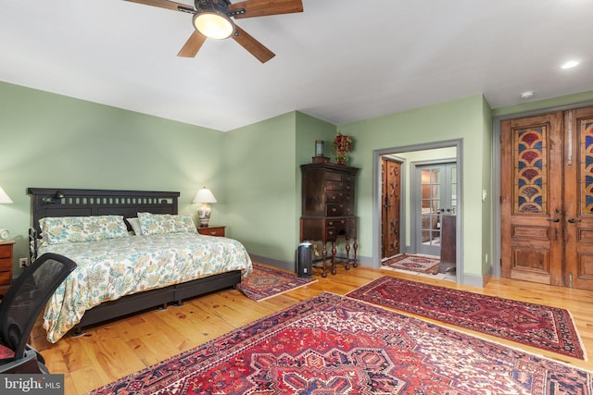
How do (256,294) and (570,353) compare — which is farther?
(256,294)

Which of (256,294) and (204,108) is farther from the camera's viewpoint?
(204,108)

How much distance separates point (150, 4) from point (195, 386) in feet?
8.35

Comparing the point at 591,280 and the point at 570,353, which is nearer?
the point at 570,353

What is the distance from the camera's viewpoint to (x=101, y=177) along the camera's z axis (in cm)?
429

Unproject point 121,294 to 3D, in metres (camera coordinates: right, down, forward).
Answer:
(-1.63, 0.91, 2.55)

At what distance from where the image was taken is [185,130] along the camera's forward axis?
5.31 meters

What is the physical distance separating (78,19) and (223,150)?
11.9 ft

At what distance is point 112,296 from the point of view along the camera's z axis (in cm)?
249

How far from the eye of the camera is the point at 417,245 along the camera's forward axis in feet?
20.4

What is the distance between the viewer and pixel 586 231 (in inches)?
145

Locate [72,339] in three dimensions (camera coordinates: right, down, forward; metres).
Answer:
(-1.92, 1.22, 2.35)

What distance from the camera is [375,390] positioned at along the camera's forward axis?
1.71 m

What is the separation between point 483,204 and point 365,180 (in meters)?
1.85

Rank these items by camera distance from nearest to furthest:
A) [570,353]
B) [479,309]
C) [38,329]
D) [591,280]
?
[570,353] < [38,329] < [479,309] < [591,280]

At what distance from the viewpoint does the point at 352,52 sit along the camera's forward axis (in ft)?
9.02

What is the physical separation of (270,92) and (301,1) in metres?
1.91

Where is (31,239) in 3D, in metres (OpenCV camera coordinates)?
(-3.41, 0.54, 3.51)

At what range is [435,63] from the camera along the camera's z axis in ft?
9.65

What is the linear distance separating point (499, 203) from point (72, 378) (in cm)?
539

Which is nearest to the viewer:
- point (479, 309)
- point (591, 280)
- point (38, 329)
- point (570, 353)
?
point (570, 353)

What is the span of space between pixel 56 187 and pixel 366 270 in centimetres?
486

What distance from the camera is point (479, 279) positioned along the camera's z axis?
12.2 feet
